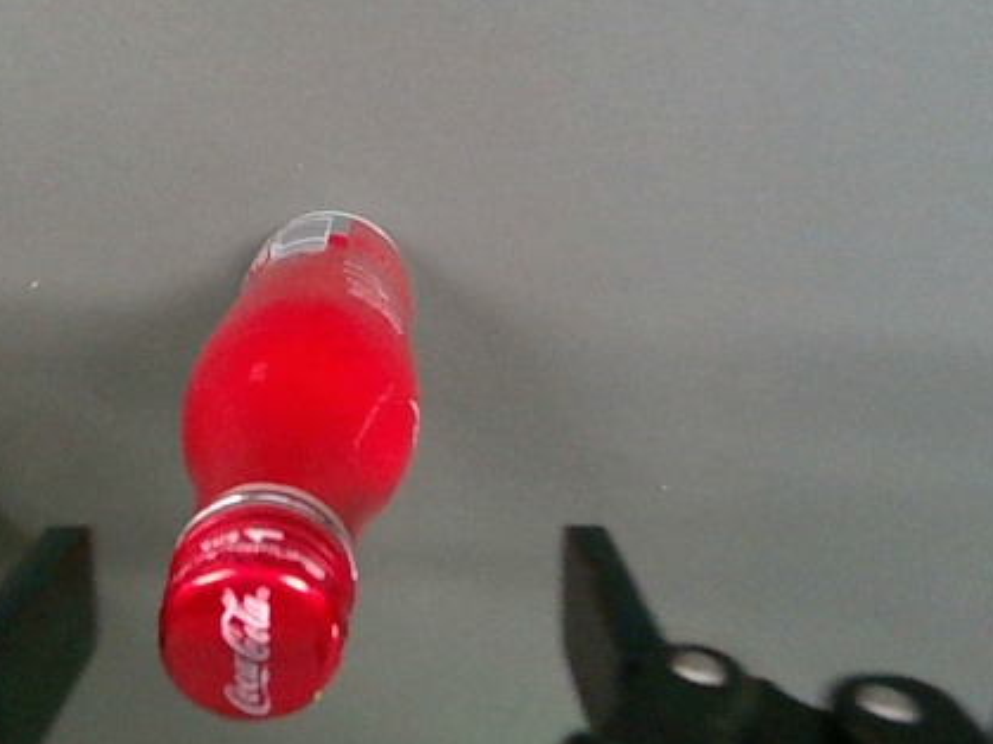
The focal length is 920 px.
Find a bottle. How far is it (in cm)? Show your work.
Position in the image: (302, 415)
Endpoints: (184, 435), (391, 495)
Size in pixels = sqrt((391 - 184)^2 + (495 - 435)^2) = 216 px
Actual size ≈ 3.9 cm
Depth = focal length * actual size / size in pixels = 920 * 3.9 / 216 = 16.6 cm
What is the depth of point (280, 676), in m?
0.118
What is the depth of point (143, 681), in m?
0.341
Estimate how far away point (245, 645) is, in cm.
11.6
